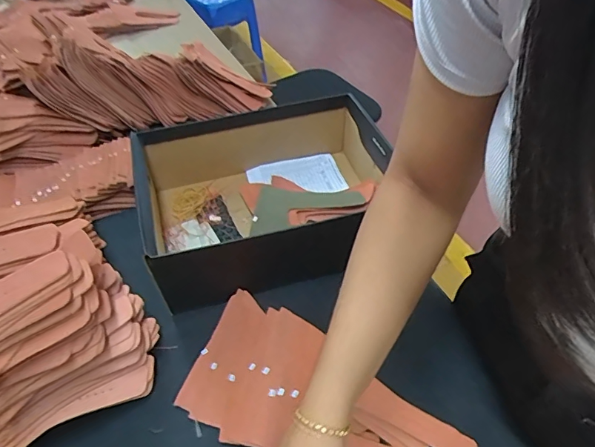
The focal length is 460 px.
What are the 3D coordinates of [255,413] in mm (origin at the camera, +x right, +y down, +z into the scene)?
(-44, 197, 473)

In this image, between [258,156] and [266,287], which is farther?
[258,156]

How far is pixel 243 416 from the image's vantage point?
0.473 m

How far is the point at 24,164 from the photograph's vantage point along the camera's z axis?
78.1 centimetres

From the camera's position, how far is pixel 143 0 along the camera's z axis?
1320 millimetres

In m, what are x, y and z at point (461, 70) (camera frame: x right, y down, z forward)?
(0.097, -0.091, 0.269)

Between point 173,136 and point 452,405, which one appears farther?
point 173,136

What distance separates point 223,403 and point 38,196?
0.462 m

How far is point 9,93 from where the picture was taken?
0.827 metres

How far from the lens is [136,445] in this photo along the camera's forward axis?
1.518 ft

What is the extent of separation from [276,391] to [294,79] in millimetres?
1104

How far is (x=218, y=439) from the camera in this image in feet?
1.518

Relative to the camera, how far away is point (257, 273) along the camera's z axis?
56.2 cm

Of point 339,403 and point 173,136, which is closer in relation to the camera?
point 339,403

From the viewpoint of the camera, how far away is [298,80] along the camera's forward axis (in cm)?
139.1

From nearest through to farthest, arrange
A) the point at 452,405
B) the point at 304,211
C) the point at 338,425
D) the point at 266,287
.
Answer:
the point at 338,425
the point at 452,405
the point at 266,287
the point at 304,211

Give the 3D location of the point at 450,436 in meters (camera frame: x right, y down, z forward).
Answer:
(0.155, 0.217, 0.463)

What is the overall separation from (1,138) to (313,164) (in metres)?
0.510

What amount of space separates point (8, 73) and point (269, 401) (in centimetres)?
74.2

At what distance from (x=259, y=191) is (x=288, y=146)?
0.364ft

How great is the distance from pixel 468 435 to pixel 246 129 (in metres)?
0.496

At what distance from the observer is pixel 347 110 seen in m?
0.711

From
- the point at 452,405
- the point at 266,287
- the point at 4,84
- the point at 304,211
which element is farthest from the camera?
the point at 4,84
